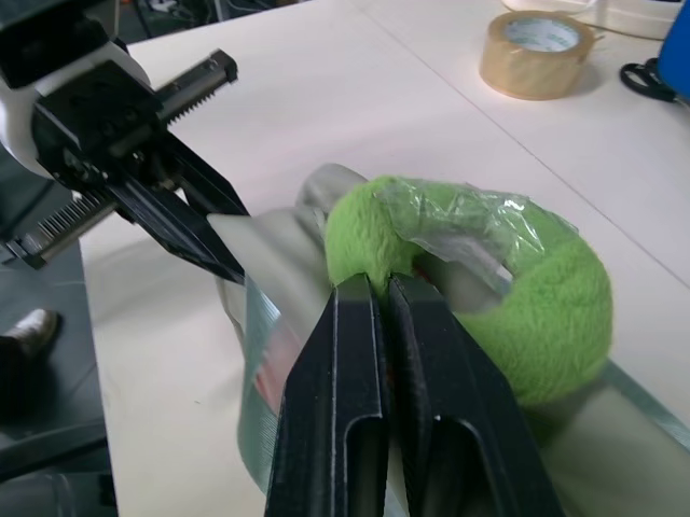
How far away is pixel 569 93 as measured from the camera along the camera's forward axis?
44.2 cm

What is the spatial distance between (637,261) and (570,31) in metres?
0.298

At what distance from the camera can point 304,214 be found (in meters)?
0.133

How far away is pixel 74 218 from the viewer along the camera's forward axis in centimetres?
16.8

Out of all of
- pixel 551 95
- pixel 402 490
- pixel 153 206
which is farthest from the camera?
pixel 551 95

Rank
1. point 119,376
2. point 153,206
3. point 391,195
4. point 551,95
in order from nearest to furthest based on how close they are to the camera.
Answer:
point 391,195
point 153,206
point 119,376
point 551,95

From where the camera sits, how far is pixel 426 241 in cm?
10.5

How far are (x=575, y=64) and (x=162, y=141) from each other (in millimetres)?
429

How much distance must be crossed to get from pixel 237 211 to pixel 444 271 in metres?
0.089

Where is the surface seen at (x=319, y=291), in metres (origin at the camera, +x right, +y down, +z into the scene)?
(-0.005, 0.008, 0.108)

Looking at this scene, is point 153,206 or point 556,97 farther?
point 556,97

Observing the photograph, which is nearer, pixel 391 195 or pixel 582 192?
pixel 391 195

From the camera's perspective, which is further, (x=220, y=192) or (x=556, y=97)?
(x=556, y=97)

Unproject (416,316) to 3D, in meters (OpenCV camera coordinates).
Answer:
(0.013, 0.010, 0.073)

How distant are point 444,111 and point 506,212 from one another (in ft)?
1.175

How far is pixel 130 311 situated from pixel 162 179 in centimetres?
16.0

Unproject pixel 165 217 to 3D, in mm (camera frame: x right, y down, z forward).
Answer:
(-61, -14, 148)

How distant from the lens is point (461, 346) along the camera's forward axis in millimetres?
67

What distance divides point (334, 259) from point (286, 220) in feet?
0.109

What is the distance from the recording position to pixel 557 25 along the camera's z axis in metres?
0.468

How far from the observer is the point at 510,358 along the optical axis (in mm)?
83

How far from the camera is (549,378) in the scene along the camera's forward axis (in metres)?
0.083

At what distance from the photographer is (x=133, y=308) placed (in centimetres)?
29.5
